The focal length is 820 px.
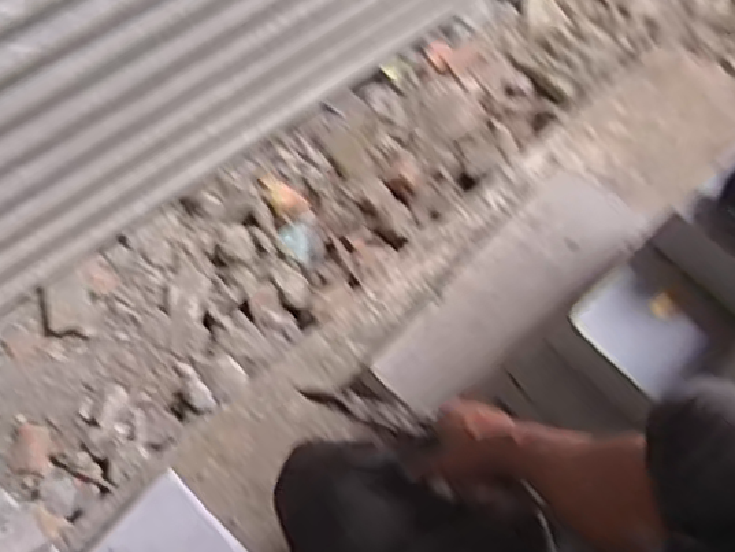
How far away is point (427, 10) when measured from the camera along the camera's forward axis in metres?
1.747

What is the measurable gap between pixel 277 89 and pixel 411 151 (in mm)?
343

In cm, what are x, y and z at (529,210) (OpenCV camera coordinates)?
(30.6, -12.8, 161.0)

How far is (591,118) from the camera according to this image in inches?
70.34

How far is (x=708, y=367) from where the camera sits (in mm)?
1016

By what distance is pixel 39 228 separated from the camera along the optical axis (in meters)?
1.318

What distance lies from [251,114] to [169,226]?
264 millimetres

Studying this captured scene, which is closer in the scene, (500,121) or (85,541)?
(85,541)

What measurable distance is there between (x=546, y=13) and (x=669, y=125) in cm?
36.7

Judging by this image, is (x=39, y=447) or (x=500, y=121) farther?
(x=500, y=121)

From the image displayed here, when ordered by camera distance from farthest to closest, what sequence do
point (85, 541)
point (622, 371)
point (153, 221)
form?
point (153, 221) → point (85, 541) → point (622, 371)

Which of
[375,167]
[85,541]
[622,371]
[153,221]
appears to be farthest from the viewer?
[375,167]

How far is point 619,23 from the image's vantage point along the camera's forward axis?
1913 mm

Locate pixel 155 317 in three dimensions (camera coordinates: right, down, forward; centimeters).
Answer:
(-39.0, 7.6, 147.1)

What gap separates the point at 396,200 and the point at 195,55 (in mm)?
536

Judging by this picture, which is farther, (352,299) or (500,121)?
(500,121)

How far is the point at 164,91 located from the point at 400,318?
578mm

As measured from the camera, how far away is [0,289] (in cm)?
136.8

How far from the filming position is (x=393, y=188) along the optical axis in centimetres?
168.5

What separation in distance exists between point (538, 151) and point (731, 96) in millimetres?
490

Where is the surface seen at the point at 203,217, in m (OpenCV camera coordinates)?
(-0.316, -0.113, 1.538)

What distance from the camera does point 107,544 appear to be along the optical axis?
1221 millimetres

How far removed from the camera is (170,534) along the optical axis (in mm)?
1250
